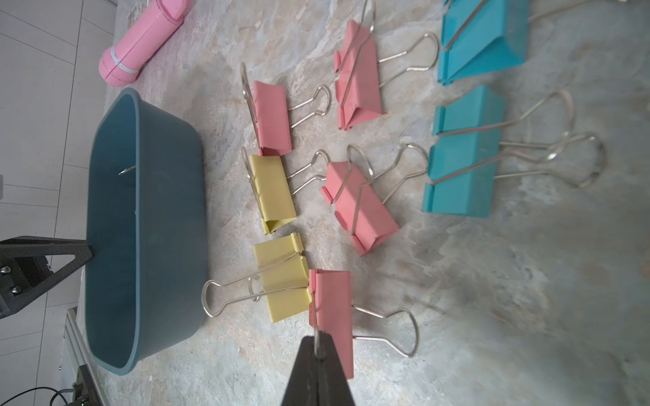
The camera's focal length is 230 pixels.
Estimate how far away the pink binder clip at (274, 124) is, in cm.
18.0
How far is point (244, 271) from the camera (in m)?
0.21
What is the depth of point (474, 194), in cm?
9.7
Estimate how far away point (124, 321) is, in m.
0.28
